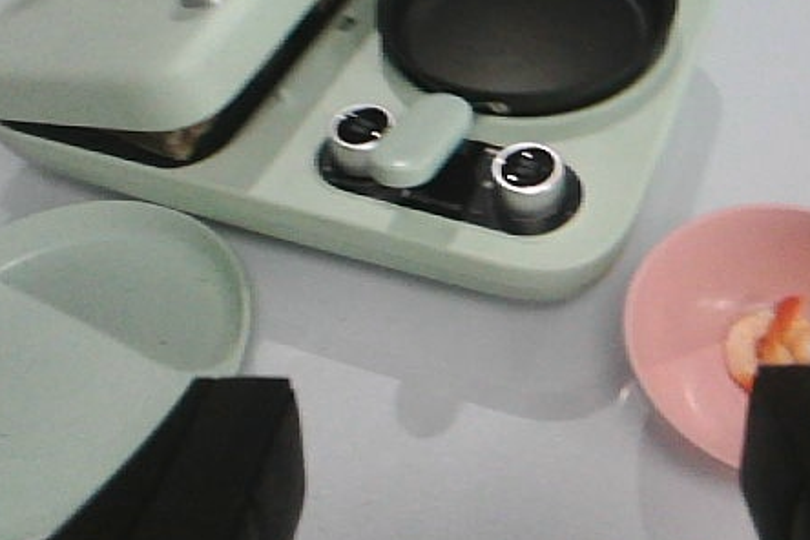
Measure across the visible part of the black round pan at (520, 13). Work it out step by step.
True span ~ 15.8 cm
Edge pixels: (378, 15), (672, 15)
Apparent span = 672 - 378 = 294 px
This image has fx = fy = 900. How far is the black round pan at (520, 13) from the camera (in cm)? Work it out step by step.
Distance = focal length * true span / apparent span = 900 * 15.8 / 294 = 48.4 cm
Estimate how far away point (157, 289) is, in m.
0.459
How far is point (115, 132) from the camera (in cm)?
45.4
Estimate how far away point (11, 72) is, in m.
0.433
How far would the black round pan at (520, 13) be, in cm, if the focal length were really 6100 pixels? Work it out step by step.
Distance = focal length * true span / apparent span = 6100 * 15.8 / 294 = 327.8 cm
